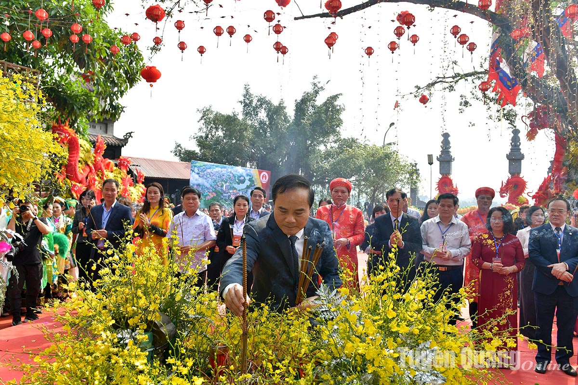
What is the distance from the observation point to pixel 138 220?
5113 millimetres

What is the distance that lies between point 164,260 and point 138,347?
0.62 meters

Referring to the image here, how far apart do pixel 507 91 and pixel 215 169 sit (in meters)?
10.2

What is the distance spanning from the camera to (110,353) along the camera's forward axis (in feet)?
4.32

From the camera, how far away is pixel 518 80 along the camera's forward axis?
4.29 metres

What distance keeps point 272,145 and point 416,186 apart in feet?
32.6

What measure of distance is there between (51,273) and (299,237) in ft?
16.0

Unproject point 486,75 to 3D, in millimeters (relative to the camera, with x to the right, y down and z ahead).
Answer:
(2521, -1493, 6098)

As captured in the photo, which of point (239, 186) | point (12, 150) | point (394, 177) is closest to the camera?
point (12, 150)

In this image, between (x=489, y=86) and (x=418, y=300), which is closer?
(x=418, y=300)

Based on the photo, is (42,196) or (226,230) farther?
(42,196)

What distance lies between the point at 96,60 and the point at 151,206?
6.19 metres

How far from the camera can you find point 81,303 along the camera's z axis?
147 centimetres

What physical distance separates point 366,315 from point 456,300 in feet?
9.77

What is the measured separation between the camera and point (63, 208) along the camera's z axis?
7.03 m

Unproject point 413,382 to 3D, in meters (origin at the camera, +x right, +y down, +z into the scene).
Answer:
(0.31, 0.47, 1.19)

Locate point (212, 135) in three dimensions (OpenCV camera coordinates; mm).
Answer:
(-5086, -3778, 31578)

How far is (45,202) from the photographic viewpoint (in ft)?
21.9

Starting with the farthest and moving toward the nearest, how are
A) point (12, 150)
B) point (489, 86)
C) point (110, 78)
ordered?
point (110, 78), point (489, 86), point (12, 150)

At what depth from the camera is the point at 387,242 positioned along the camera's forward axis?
4.88 meters

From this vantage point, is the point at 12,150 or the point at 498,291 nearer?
the point at 12,150

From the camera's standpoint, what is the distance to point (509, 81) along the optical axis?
16.0 feet

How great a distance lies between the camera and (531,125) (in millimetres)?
5051
